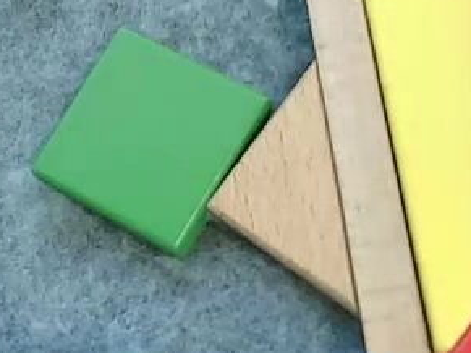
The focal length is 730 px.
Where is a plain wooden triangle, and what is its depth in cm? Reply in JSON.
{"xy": [292, 196], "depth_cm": 13.7}
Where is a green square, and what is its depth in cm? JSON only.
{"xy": [151, 135], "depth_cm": 14.5}
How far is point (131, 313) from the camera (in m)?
0.15
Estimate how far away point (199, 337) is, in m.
0.15
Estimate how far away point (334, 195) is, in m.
0.14
